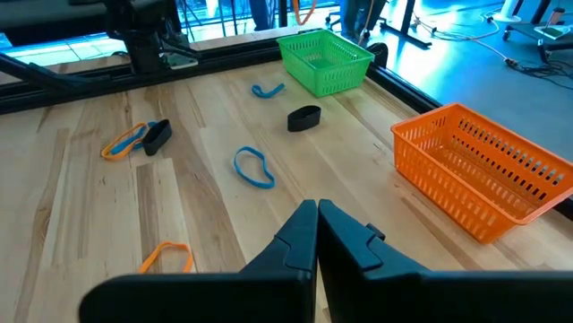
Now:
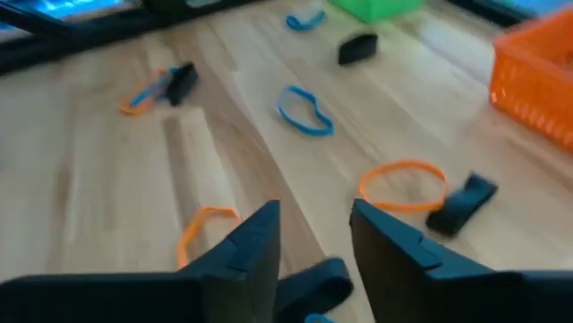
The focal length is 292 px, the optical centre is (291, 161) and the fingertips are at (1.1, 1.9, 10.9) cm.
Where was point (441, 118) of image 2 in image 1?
[358, 179]
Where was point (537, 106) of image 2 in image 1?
[421, 175]
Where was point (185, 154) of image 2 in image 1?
[153, 197]
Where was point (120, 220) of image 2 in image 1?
[90, 250]
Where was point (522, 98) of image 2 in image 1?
[412, 168]
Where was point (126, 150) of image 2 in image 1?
[103, 190]
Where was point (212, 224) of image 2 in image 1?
[167, 256]
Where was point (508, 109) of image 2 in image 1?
[406, 175]
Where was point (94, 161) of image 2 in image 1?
[73, 198]
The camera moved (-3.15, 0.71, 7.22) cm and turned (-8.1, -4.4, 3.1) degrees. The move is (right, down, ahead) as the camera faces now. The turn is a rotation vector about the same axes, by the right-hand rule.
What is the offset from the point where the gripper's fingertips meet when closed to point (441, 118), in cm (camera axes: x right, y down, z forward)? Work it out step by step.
Same point in image 1: (358, 179)
Lens distortion: small
Corrected for the turn = (358, 179) rotated by (8.1, 4.4, -3.1) degrees = (382, 133)
Parallax in x = 382 − 441 = -59 px
Pixels from centre = 382 − 291 = 91 px
Depth = (focal length × move right − pixels from centre × move ahead) ÷ parallax = (292 × (-3.15) − 91 × 7.22) ÷ (-59) = (-919.8 − 657.02) ÷ (-59) = -1576.82 ÷ (-59) = 26.7 cm
Right of the camera = (x − centre x) × depth ÷ focal length = (441 − 291) × 26.7 ÷ 292 = 13.7 cm
Down from the camera = (y − centre y) × depth ÷ focal length = (118 − 161) × 26.7 ÷ 292 = -3.9 cm
From the fingertips = (right, down, depth) − fingertips = (13.7, -3.9, 26.7) − (1.1, 1.9, 10.9) = (12.6, -5.8, 15.8) cm
Would the fingertips close on that exact spot? no
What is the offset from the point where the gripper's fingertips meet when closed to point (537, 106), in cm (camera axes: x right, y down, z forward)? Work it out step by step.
Same point in image 1: (421, 175)
Lens distortion: small
Corrected for the turn = (421, 175) rotated by (8.1, 4.4, -3.1) degrees = (449, 125)
Parallax in x = 449 − 537 = -88 px
Pixels from centre = 449 − 291 = 158 px
Depth = (focal length × move right − pixels from centre × move ahead) ÷ parallax = (292 × (-3.15) − 158 × 7.22) ÷ (-88) = (-919.8 − 1140.76) ÷ (-88) = -2060.56 ÷ (-88) = 23.4 cm
Right of the camera ≈ 20.0 cm
Down from the camera ≈ -4.5 cm
From the fingertips = (right, down, depth) − fingertips = (20.0, -4.5, 23.4) − (1.1, 1.9, 10.9) = (18.9, -6.4, 12.5) cm
Would the fingertips close on that exact spot? no
